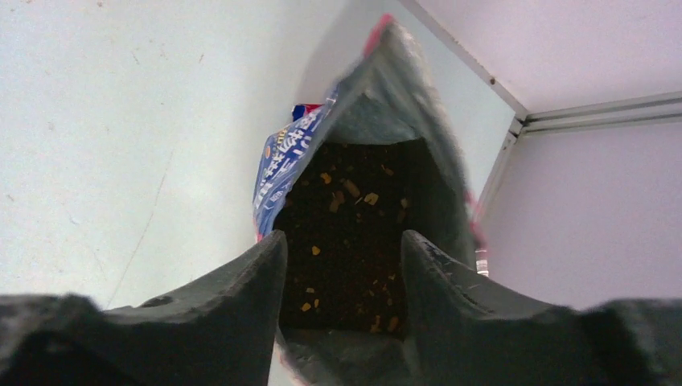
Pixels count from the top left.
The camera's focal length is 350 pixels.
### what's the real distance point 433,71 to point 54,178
roughly 0.511 meters

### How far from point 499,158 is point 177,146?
roughly 0.544 meters

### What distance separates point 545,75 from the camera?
roughly 0.555 meters

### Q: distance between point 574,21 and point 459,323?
roughly 0.524 meters

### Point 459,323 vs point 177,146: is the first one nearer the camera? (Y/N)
Y

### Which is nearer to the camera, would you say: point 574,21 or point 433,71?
point 574,21

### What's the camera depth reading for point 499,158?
roughly 0.645 meters

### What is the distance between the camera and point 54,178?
roughly 0.347 meters

